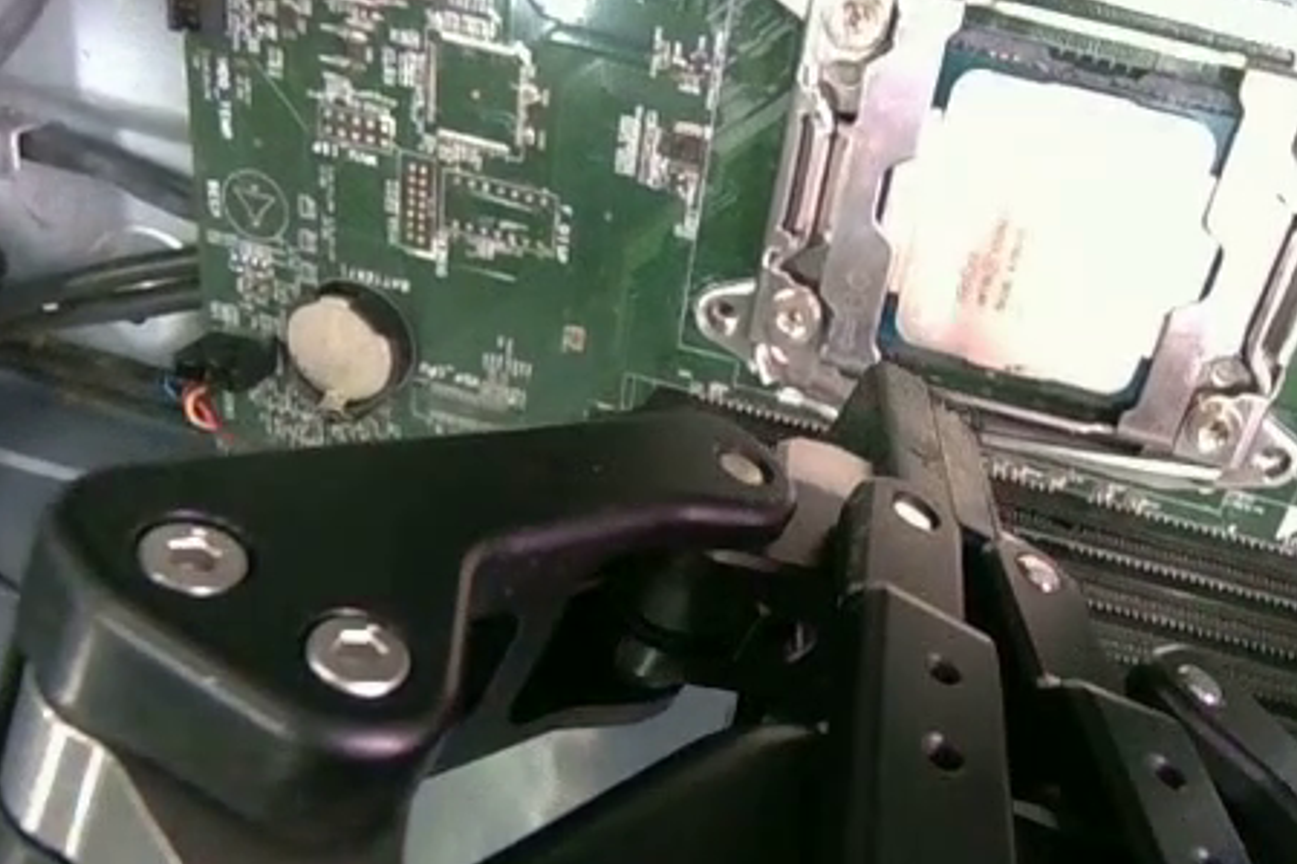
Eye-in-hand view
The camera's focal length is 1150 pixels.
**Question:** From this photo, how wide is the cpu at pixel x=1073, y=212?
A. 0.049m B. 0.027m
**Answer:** A.

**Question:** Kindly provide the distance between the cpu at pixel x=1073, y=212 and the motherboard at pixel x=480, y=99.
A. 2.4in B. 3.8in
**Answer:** B.

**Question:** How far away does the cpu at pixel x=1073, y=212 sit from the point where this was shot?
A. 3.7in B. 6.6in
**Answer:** B.

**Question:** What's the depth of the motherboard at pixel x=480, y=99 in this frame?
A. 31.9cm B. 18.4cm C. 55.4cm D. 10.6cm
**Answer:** B.

